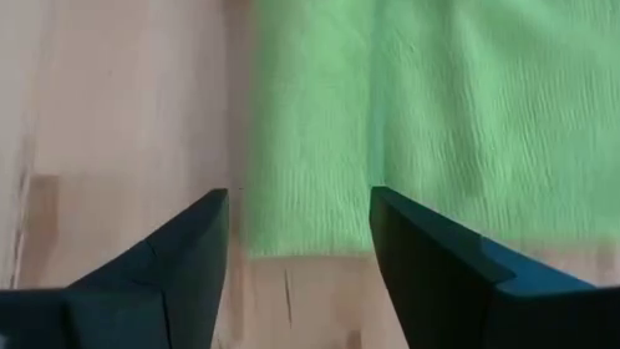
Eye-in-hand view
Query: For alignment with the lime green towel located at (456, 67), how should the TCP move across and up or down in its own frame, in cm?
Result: Move the gripper 7.0 cm to the right and 2.3 cm up.
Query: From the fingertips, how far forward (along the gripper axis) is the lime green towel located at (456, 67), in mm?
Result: Still 73 mm.
